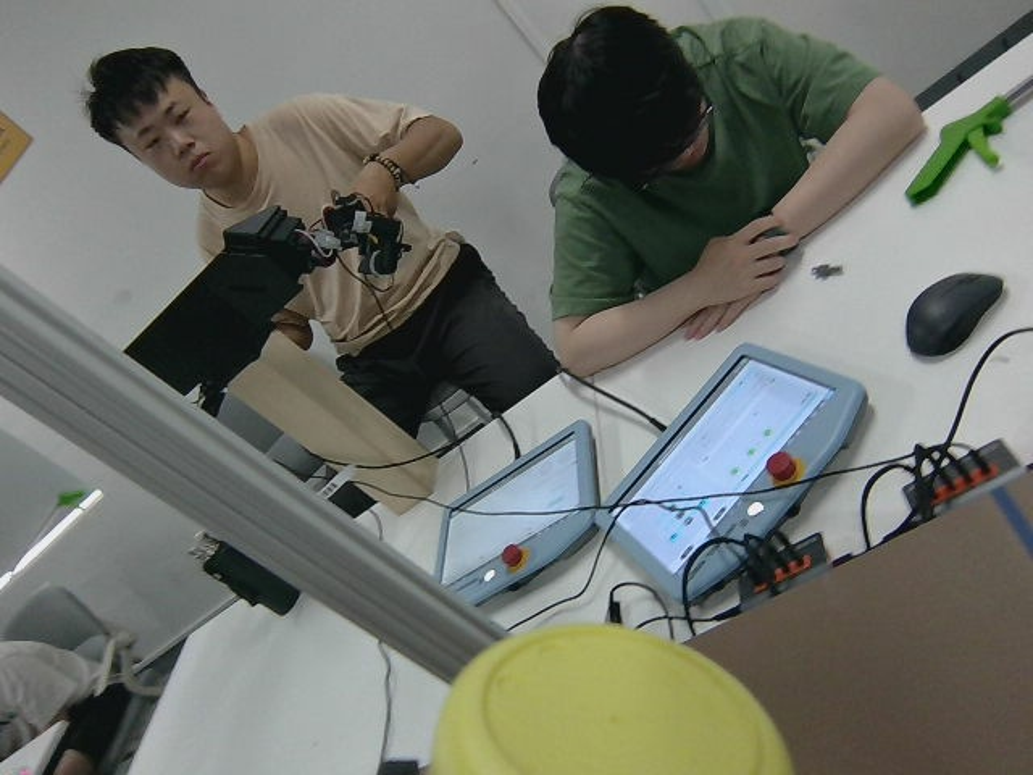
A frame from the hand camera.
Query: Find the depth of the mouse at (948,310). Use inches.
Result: Roughly 30.1 inches
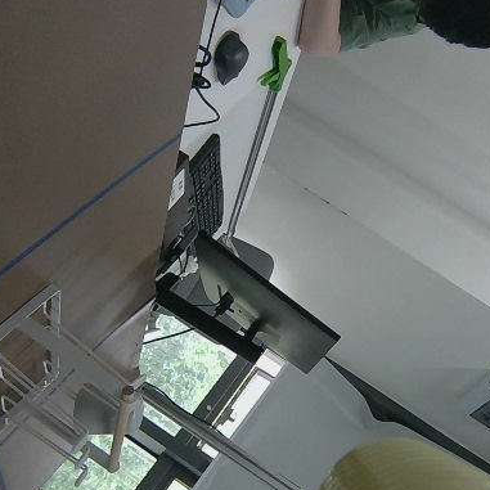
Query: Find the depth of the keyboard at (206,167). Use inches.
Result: Roughly 49.9 inches
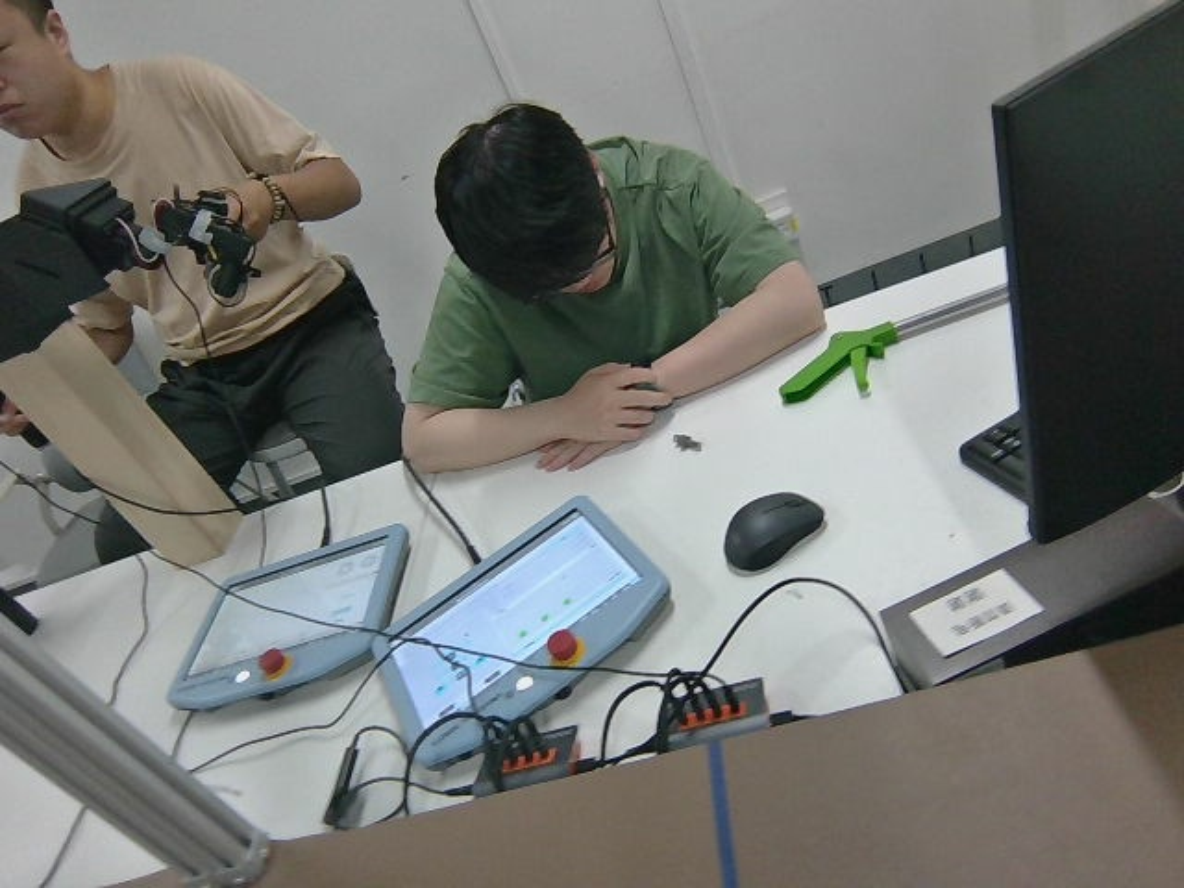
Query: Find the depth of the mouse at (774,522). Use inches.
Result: Roughly 33.4 inches
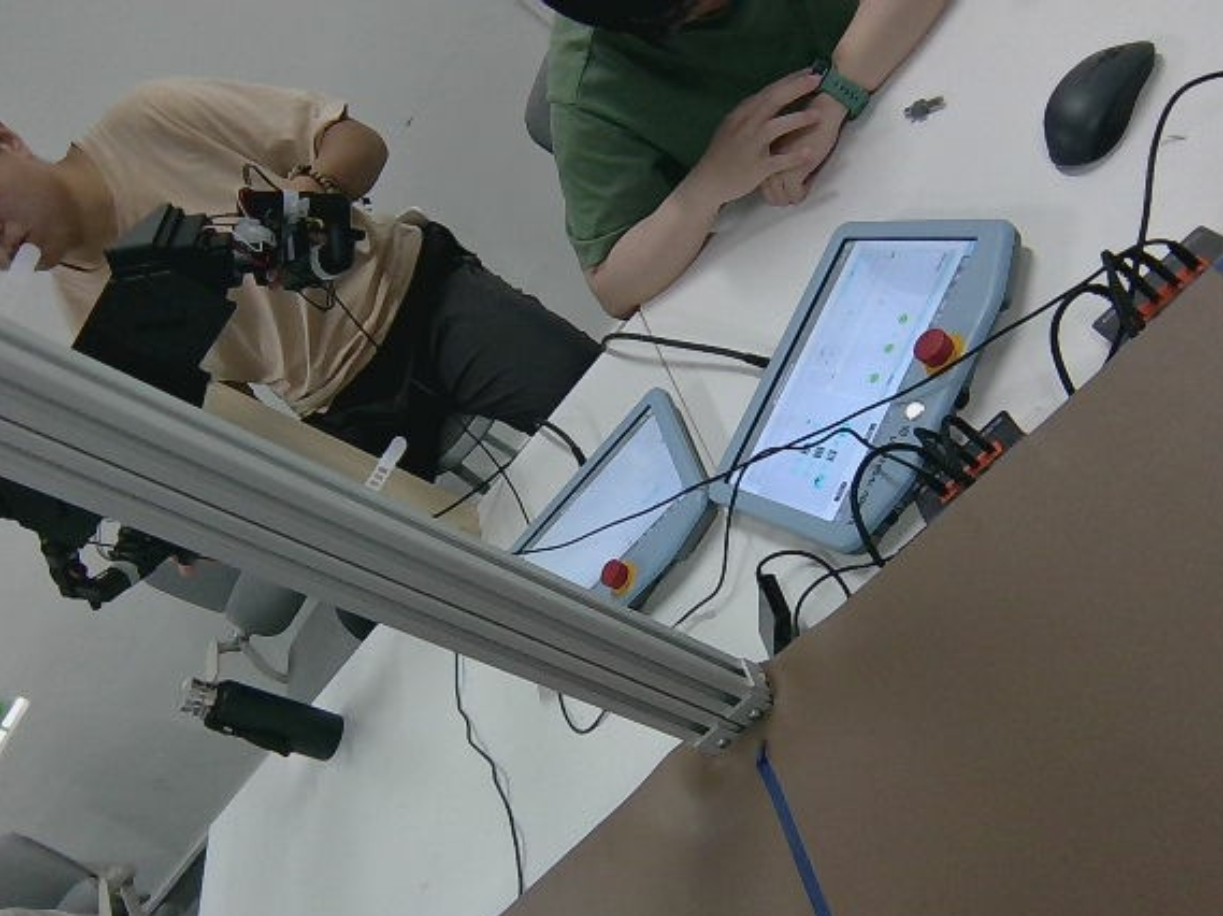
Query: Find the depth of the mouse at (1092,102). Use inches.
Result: Roughly 30.5 inches
